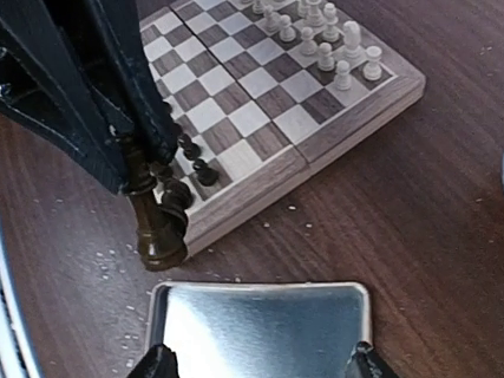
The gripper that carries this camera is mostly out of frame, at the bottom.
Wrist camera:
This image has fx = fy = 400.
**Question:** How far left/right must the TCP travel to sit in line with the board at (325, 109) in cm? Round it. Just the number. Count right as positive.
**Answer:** 6

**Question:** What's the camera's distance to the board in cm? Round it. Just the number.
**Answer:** 35

